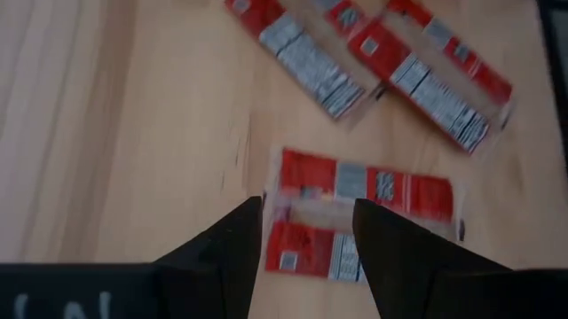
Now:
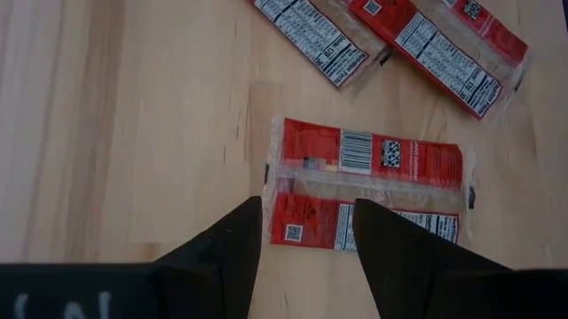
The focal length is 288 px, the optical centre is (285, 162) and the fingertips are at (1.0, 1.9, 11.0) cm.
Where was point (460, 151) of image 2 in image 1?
[450, 185]
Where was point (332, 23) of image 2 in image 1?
[331, 58]
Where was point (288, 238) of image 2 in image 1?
[283, 266]
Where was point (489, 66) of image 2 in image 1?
[477, 105]
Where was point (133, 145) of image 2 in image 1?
[134, 166]
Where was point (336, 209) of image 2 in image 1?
[331, 239]
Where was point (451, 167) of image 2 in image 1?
[442, 200]
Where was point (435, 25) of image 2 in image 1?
[427, 65]
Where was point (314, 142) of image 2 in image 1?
[311, 171]
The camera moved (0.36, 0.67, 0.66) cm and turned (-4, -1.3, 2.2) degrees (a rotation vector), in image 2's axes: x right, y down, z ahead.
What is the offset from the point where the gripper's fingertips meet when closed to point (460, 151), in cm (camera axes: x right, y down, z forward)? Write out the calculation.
In image 1: (450, 185)
Lens distortion: small
Corrected for the turn = (450, 185) rotated by (4, 1.3, -2.2) degrees = (459, 158)
Shift in y = 158 - 151 = 7 px, too small to triangulate
Depth ≈ 25.6 cm
Right of the camera = (x - centre x) · depth / focal length = (460 - 285) · 25.6 / 288 = 15.6 cm
Down from the camera = (y - centre y) · depth / focal length = (151 - 162) · 25.6 / 288 = -1.0 cm
Offset = (right, down, depth) - fingertips = (15.6, -1.0, 25.6) - (1.0, 1.9, 11.0) = (14.6, -2.9, 14.6) cm
Would closing now pinch that exact spot? no
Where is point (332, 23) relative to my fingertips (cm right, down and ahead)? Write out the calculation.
In image 1: (331, 58)
Lens distortion: small, but the shift is too small to rely on once the turn is undone
Depth ≈ 25.7 cm
Right of the camera = (x - centre x) · depth / focal length = (332 - 285) · 25.7 / 288 = 4.2 cm
Down from the camera = (y - centre y) · depth / focal length = (23 - 162) · 25.7 / 288 = -12.4 cm
Offset = (right, down, depth) - fingertips = (4.2, -12.4, 25.7) - (1.0, 1.9, 11.0) = (3.2, -14.3, 14.7) cm
Would closing now pinch that exact spot? no
